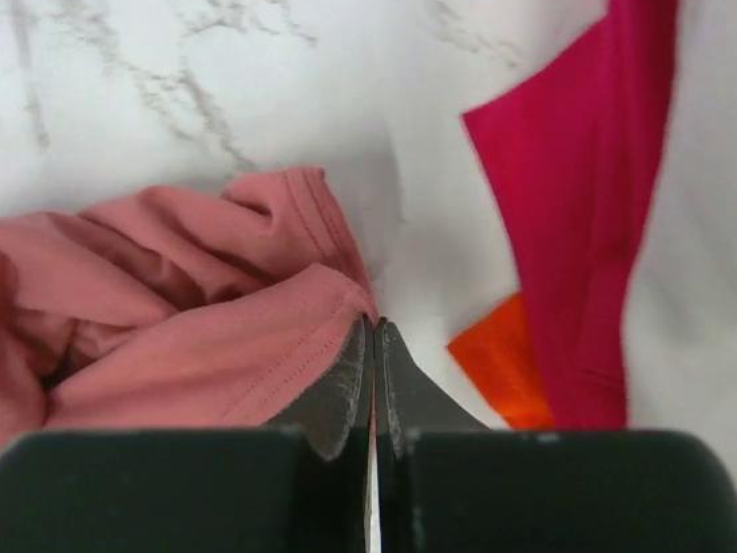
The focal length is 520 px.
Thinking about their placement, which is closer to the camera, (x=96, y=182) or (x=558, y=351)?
(x=558, y=351)

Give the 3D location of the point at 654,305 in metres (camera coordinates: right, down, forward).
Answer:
(0.059, 0.006, 0.106)

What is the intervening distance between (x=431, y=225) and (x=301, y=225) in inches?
1.90

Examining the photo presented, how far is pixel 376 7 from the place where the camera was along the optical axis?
193 mm

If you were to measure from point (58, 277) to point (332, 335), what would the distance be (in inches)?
4.23

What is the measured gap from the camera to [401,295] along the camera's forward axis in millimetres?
200

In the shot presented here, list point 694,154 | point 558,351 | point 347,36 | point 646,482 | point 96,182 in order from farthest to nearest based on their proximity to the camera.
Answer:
1. point 96,182
2. point 347,36
3. point 558,351
4. point 694,154
5. point 646,482

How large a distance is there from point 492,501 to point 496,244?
0.166m

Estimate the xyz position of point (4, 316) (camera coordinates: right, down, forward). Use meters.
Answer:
(-0.144, 0.016, 0.209)

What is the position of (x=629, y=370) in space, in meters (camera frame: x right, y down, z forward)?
(0.055, 0.020, 0.109)

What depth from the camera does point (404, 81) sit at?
193mm

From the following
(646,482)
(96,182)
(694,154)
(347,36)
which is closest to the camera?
(646,482)

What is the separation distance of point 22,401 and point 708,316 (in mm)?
236

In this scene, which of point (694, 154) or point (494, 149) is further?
point (494, 149)

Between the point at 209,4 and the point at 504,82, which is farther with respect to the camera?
the point at 209,4

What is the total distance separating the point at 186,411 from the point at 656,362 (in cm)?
16.4

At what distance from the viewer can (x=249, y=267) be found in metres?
0.200

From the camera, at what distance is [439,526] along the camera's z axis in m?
0.031

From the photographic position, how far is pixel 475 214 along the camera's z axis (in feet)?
0.629

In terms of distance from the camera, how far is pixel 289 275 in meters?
0.199

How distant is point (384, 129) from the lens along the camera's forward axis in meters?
0.196

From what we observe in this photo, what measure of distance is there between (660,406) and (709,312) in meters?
0.021

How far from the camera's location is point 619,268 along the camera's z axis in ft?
0.513
